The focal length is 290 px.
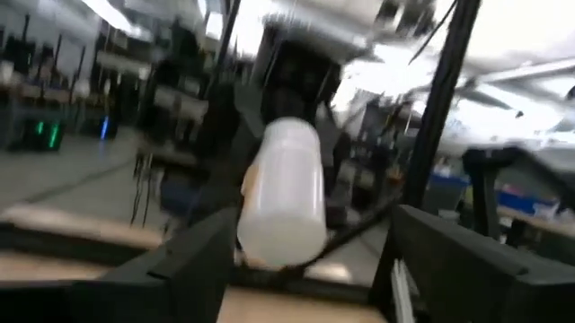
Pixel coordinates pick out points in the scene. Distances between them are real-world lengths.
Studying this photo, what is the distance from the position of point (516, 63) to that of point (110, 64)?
20.499ft

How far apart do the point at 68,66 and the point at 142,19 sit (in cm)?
140.2

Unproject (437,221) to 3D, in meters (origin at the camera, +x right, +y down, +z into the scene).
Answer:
(0.044, 0.017, 0.087)

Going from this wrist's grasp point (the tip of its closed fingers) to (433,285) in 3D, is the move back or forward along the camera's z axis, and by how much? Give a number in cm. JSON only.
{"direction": "back", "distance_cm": 2.6}

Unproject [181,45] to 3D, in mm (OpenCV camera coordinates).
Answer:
(-353, -388, 940)

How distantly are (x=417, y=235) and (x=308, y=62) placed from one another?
0.545ft

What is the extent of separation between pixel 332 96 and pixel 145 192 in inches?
37.06

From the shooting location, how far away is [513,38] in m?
3.389

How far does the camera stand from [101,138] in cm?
536.4

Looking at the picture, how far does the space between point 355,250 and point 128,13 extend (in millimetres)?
5202

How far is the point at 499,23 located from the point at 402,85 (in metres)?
1.467

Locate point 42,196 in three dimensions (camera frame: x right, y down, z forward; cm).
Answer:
(-230.3, 30.4, 268.0)

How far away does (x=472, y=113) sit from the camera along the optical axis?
4.639 meters

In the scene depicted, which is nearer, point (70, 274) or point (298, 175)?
point (298, 175)

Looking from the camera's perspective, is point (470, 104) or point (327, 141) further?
point (470, 104)

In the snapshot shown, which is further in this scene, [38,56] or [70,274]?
[38,56]

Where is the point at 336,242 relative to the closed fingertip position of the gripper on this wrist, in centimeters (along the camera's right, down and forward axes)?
(8.0, 13.2, 44.9)

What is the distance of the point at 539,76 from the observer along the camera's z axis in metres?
3.748

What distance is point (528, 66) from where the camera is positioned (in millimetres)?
3797

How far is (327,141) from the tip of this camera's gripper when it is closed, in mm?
101

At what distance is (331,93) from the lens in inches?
9.18

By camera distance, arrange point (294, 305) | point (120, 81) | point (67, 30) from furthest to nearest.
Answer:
point (120, 81), point (67, 30), point (294, 305)

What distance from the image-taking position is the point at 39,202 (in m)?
2.561

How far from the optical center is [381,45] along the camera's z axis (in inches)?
157.39

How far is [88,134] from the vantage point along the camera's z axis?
16.864 ft

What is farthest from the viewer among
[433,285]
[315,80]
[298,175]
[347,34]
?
[347,34]

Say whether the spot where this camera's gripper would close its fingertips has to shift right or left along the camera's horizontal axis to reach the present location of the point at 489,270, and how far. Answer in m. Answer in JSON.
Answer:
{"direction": "right", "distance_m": 0.033}
